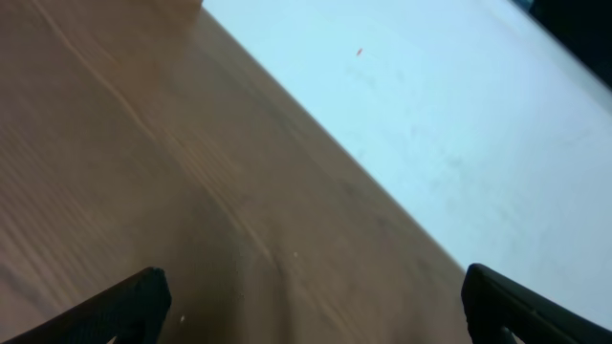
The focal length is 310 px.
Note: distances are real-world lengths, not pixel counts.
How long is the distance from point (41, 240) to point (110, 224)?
0.176 ft

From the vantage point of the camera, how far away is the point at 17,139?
1.002ft

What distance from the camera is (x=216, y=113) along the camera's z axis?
1.665 ft

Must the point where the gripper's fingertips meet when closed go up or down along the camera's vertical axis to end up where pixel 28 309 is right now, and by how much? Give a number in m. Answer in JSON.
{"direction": "down", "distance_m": 0.071}

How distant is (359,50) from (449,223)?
39.0cm

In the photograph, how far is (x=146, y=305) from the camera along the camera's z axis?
0.084m

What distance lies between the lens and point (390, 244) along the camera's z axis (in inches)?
22.07

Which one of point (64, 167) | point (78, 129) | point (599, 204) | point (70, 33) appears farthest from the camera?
point (599, 204)

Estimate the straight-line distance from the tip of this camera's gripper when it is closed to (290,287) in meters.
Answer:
0.308

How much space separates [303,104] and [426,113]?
0.258 m

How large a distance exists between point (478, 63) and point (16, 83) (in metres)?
0.635

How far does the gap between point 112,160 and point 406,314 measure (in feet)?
1.492

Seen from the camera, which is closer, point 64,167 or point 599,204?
point 64,167

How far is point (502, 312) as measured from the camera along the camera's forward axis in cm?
7.7

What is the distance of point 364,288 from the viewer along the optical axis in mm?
455

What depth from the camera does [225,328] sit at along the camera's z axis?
12.16 inches

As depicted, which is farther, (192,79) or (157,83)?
(192,79)

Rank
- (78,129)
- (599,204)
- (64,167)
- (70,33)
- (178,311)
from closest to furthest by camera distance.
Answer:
(178,311) → (64,167) → (78,129) → (70,33) → (599,204)

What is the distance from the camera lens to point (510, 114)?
51.7 centimetres

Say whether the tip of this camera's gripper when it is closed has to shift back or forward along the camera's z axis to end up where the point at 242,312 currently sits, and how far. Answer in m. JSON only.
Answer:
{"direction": "forward", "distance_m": 0.233}

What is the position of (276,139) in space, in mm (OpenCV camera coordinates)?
(-57, -61, 559)

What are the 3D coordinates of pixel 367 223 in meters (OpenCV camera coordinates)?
(0.107, 0.091, 0.560)

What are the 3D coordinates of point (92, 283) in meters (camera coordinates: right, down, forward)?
(-0.189, 0.097, 0.268)

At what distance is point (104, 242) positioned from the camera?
0.294 metres

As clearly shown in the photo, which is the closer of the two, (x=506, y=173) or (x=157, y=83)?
(x=157, y=83)

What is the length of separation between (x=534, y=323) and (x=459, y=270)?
656 mm

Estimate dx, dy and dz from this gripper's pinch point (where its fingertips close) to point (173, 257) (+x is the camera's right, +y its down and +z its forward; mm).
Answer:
(-140, 55, 228)
